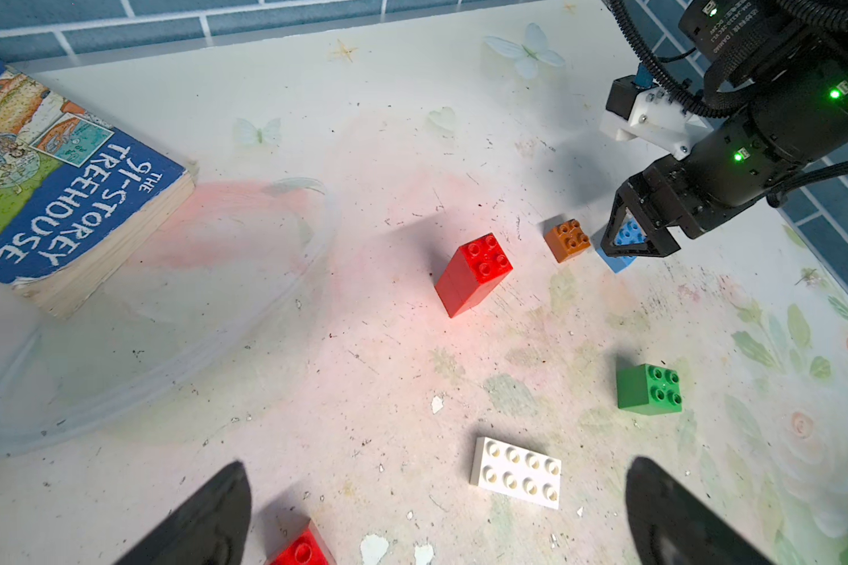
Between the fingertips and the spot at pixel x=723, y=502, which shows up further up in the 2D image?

The fingertips.

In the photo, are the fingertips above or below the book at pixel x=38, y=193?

Below.

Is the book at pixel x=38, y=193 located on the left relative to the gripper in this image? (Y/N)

Y

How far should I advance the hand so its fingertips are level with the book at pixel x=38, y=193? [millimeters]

Approx. 195 mm.

